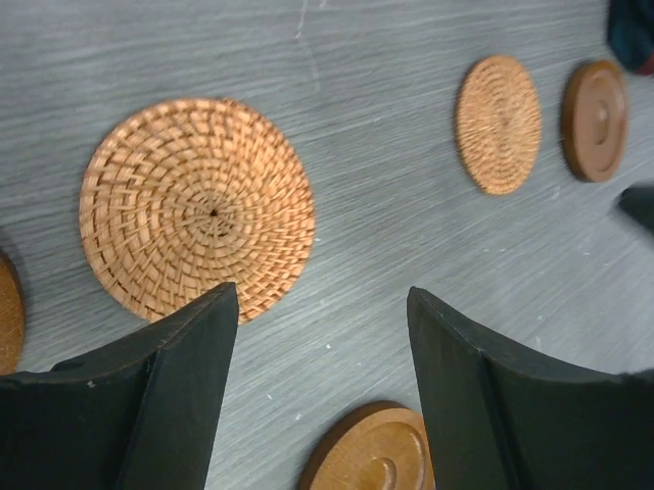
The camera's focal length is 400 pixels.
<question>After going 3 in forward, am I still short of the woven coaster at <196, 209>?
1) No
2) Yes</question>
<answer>1</answer>
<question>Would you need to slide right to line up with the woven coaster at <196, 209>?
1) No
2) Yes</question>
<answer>1</answer>
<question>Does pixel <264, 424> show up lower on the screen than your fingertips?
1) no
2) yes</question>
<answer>2</answer>
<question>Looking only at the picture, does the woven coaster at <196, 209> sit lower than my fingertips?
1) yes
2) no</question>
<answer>2</answer>
